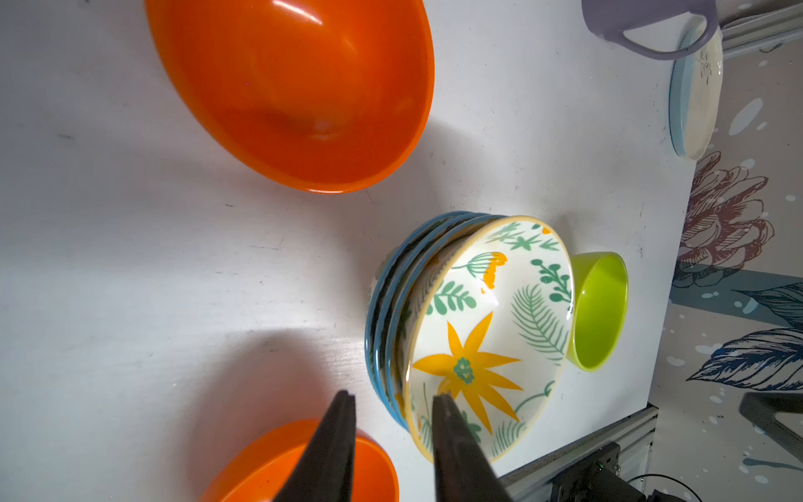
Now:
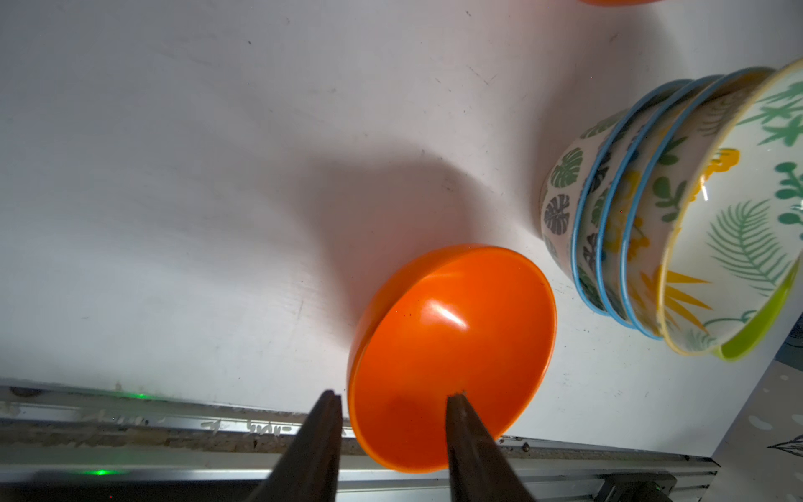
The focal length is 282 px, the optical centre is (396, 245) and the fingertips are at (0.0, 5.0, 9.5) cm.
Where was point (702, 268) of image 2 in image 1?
[514, 347]
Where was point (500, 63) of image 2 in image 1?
[283, 227]
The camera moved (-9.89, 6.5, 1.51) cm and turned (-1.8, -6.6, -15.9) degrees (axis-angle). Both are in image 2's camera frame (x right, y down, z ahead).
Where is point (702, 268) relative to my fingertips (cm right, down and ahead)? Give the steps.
In image 1: (514, 347)
Lens distortion: small
With the camera's turn undone = (514, 347) rotated by (1.8, 6.6, 15.9) degrees = (519, 376)
Disparity in x = 519 − 702 = -183 px
Pixels from centre = 519 − 396 = 123 px
Depth = (focal length × move right − pixels from centre × move ahead) / disparity = (282 × (-9.89) − 123 × 1.51) / (-183) = (-2788.98 − 185.73) / (-183) = -2974.71 / (-183) = 16.3 cm
Right of the camera = (x − centre x) × depth / focal length = (702 − 396) × 16.3 / 282 = 17.7 cm
Down from the camera = (y − centre y) × depth / focal length = (268 − 245) × 16.3 / 282 = 1.3 cm
Offset = (right, down, depth) − fingertips = (17.7, 1.3, 16.3) − (0.0, 5.0, 9.5) = (17.7, -3.7, 6.8) cm
Between the fingers? no
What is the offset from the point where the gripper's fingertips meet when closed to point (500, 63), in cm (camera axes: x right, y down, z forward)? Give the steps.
In image 1: (283, 227)
Lens distortion: small
With the camera's turn undone = (283, 227) rotated by (1.8, 6.6, 15.9) degrees = (328, 194)
Disparity in x = 328 − 500 = -172 px
Pixels from centre = 328 − 396 = -68 px
Depth = (focal length × move right − pixels from centre × move ahead) / disparity = (282 × (-9.89) − (-68) × 1.51) / (-172) = (-2788.98 − (-102.68)) / (-172) = -2686.3 / (-172) = 15.6 cm
Right of the camera ≈ 5.7 cm
Down from the camera ≈ -9.5 cm
Offset = (right, down, depth) − fingertips = (5.7, -9.5, 15.6) − (0.0, 5.0, 9.5) = (5.7, -14.5, 6.1) cm
Between the fingers? no
